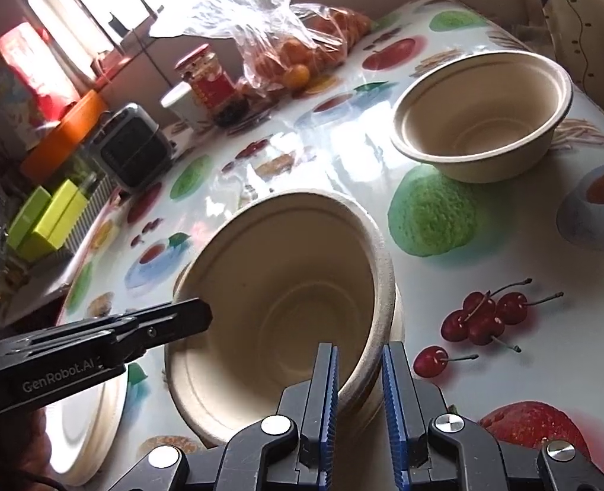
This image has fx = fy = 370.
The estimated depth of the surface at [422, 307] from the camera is 7.8 in.
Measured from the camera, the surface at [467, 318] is 7.0 in away.
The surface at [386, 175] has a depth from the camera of 11.3 in.
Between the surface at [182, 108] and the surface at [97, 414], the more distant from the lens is the surface at [182, 108].
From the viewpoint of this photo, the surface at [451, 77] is 9.8 in away.
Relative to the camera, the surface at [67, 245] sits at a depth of 25.9 in.
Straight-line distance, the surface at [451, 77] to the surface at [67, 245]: 29.5 in.
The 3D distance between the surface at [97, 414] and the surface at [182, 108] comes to 19.7 in.
